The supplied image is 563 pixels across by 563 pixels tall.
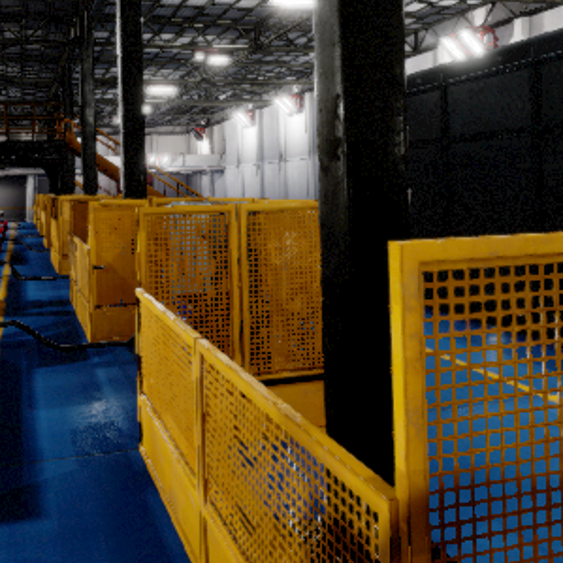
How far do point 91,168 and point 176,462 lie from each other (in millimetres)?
15342

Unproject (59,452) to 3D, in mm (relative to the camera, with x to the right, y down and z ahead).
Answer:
(-2088, 1565, 5607)

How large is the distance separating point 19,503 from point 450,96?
9.74m

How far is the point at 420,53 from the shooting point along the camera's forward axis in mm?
26969

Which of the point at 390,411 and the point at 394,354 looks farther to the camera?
the point at 390,411

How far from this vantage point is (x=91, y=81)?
17592 millimetres

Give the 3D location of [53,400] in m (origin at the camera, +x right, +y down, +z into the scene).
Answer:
(-2.67, 1.36, 6.91)

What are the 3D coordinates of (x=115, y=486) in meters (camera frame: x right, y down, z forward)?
(-1.39, 1.64, 5.08)

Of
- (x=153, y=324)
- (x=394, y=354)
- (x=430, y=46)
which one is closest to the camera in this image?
(x=394, y=354)

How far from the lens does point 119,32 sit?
35.1ft

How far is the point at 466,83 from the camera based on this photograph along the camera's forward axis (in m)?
10.9

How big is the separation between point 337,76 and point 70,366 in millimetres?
6019

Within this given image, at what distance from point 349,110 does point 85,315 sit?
7.49 metres

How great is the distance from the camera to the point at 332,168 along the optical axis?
3973mm

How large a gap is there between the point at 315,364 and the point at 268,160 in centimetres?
3774

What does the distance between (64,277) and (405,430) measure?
15.3 m

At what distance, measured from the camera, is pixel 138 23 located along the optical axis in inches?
423

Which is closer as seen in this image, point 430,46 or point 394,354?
point 394,354

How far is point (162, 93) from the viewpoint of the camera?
3951 centimetres

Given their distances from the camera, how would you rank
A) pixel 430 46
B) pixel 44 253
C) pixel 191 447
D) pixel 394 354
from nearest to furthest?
pixel 394 354, pixel 191 447, pixel 44 253, pixel 430 46

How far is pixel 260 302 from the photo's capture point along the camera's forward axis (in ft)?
20.0

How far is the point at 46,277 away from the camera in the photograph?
51.3ft
